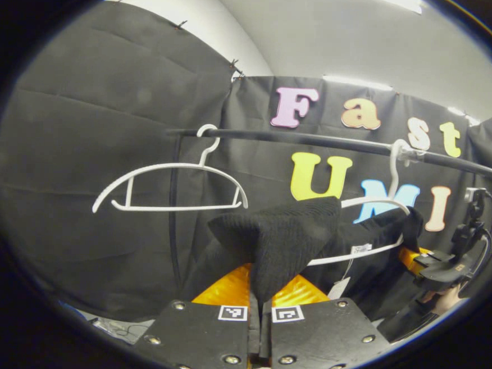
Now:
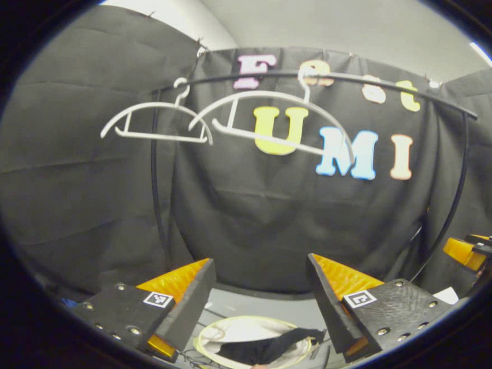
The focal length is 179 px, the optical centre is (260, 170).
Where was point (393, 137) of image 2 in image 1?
[434, 189]
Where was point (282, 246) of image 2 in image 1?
hidden
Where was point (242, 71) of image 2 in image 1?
[281, 105]
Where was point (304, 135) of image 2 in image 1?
[345, 187]
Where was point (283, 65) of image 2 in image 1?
[326, 101]
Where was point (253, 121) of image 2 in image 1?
[290, 166]
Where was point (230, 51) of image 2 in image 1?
[268, 80]
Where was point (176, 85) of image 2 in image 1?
[201, 133]
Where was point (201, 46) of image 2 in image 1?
[236, 69]
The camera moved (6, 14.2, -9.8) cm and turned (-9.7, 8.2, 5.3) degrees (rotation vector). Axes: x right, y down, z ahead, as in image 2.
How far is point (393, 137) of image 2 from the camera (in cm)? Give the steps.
In image 1: (434, 189)
Lens distortion: too large to triangulate
Estimated depth ~ 78.7 cm
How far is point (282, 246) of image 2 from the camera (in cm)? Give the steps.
In image 1: hidden, so can't triangulate
Estimated depth ~ 101.7 cm
